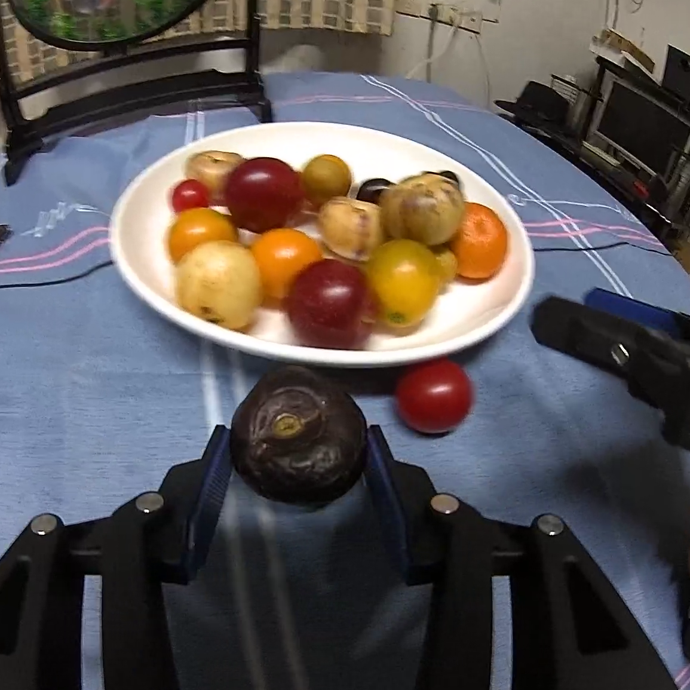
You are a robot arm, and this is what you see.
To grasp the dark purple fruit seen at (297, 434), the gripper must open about 2 in.
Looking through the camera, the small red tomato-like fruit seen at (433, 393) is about 5 in away.
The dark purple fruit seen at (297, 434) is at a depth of 4 in.
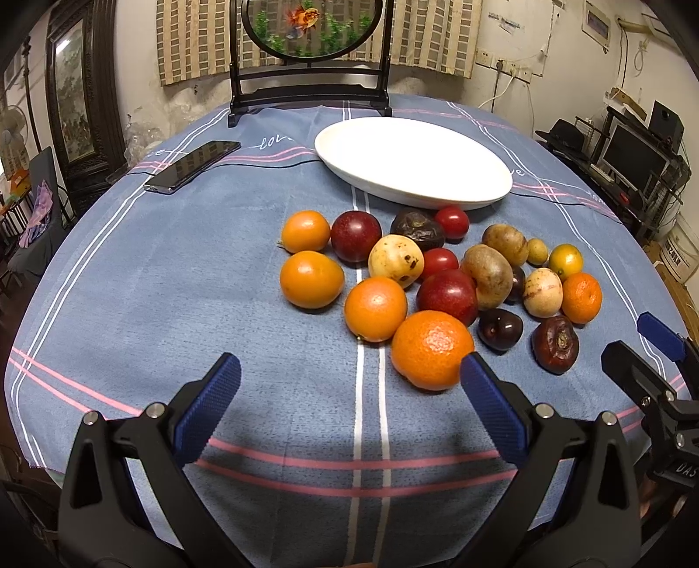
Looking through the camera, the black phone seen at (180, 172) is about 12 in away.
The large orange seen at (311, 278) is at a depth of 6 in.
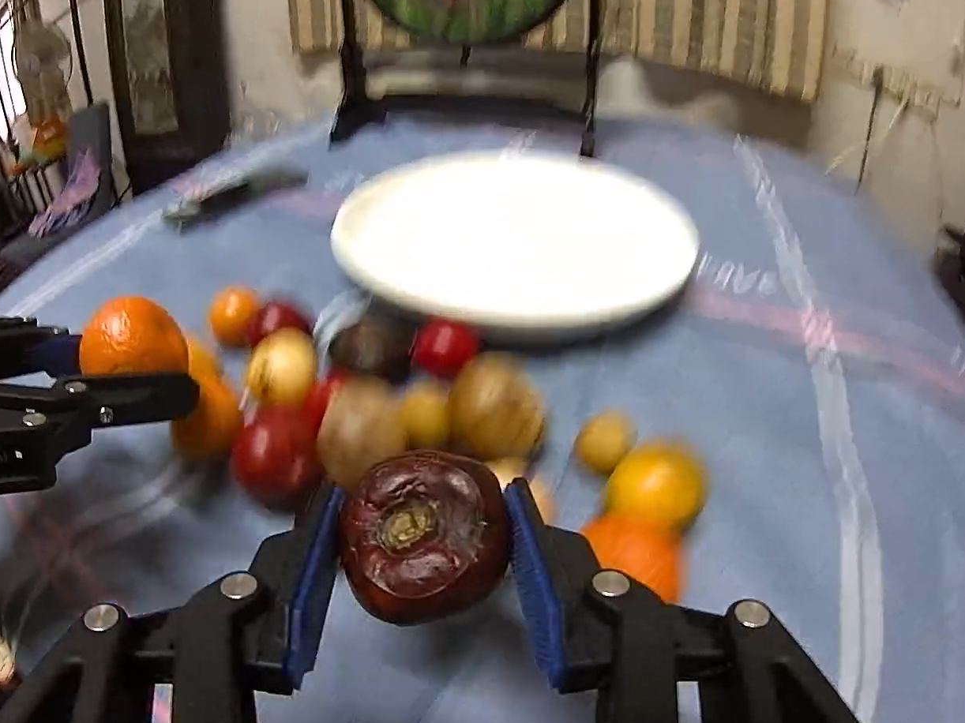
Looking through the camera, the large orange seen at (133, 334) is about 6 in away.
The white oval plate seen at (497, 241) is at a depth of 14 in.
